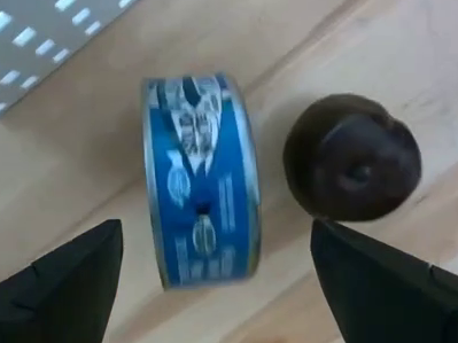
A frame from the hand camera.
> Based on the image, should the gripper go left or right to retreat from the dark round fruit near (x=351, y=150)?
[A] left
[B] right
[A] left
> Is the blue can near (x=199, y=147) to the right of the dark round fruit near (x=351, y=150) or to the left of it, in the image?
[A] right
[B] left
[B] left
